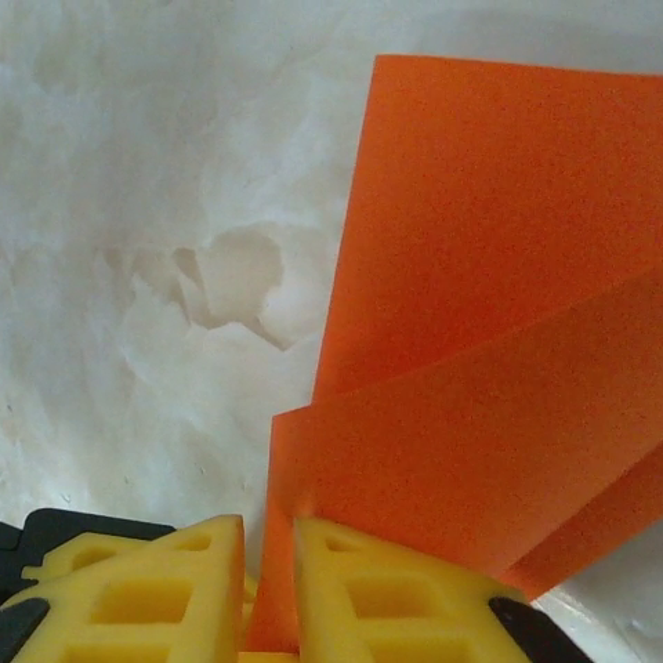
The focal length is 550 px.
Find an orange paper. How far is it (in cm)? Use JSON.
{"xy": [514, 352], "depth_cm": 6.1}
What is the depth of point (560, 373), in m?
0.06
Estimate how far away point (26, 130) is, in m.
0.20
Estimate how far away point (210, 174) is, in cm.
13.9
